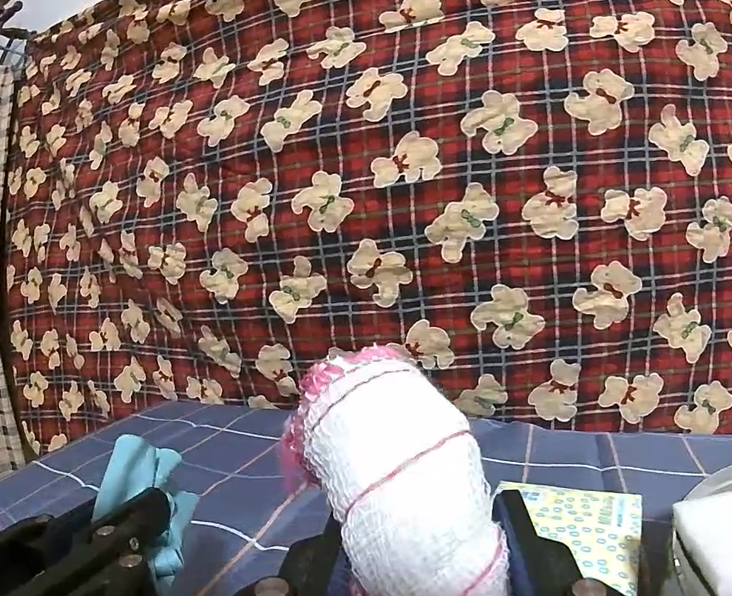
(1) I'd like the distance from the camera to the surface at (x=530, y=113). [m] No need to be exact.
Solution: about 0.42m
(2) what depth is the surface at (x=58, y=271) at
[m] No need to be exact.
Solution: about 0.74m
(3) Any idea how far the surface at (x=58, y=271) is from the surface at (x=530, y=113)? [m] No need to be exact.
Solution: about 0.83m
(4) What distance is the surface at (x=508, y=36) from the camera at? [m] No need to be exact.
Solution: about 0.43m
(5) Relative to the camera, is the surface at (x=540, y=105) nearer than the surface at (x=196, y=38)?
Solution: yes
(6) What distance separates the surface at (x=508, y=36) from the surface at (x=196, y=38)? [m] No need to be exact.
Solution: about 0.45m
